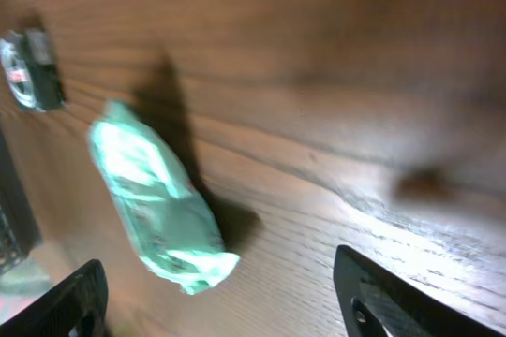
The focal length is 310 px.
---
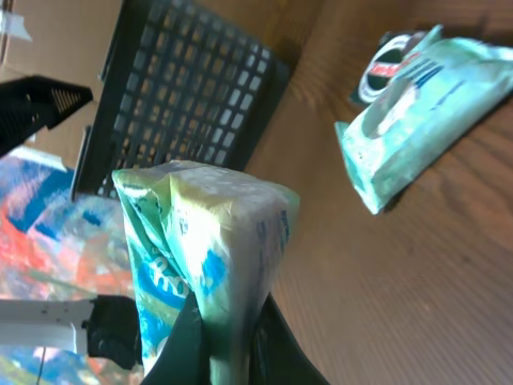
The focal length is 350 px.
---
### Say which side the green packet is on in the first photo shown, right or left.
left

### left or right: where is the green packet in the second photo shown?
right

